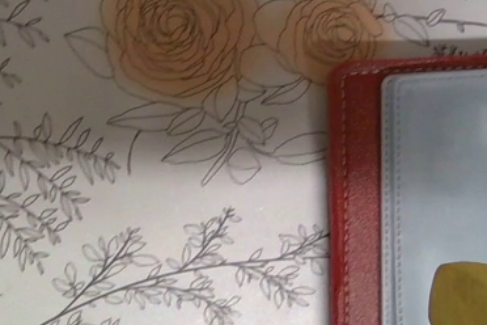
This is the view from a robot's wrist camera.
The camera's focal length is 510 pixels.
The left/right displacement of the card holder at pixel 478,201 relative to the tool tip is 7.6 centimetres right.
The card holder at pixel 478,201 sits 14.6 centimetres from the camera.
